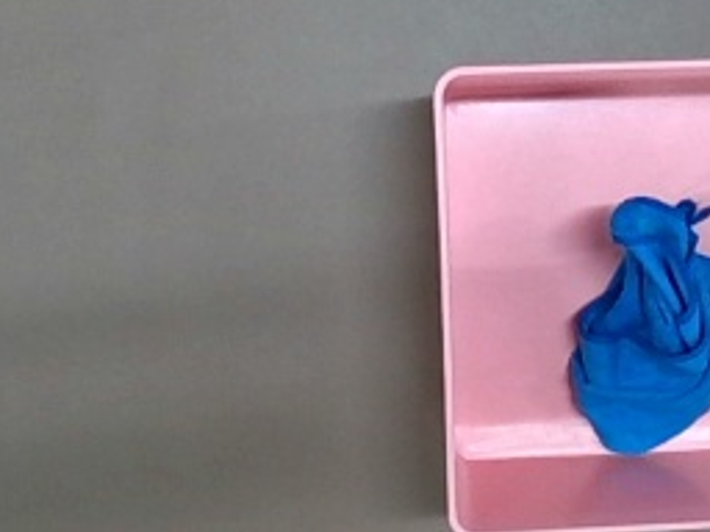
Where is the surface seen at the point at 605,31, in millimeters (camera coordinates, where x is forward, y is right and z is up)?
(600, 142, 132)

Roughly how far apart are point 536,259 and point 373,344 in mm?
108

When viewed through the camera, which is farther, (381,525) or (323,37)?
(381,525)

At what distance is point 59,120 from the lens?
615mm

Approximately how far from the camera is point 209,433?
0.639 m

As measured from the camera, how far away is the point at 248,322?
24.77 inches

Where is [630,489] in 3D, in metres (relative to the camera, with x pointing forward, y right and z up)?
(0.589, 0.153, -0.124)

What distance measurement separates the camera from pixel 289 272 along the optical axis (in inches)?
24.58

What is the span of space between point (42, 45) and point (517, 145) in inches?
10.77

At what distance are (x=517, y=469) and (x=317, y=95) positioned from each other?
0.245 meters

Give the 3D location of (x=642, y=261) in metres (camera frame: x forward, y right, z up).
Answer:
(0.575, 0.155, 0.002)

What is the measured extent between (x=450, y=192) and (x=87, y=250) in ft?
0.695

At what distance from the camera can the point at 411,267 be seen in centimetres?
62.3

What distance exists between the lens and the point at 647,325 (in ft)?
1.942

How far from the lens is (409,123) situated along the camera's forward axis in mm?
611

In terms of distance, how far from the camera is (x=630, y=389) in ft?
1.993

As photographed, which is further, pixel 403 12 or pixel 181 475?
pixel 181 475

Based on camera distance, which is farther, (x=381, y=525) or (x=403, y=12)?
(x=381, y=525)

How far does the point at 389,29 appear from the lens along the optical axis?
60.3cm

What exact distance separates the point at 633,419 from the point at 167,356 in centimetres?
27.3

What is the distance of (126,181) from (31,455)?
0.174 meters
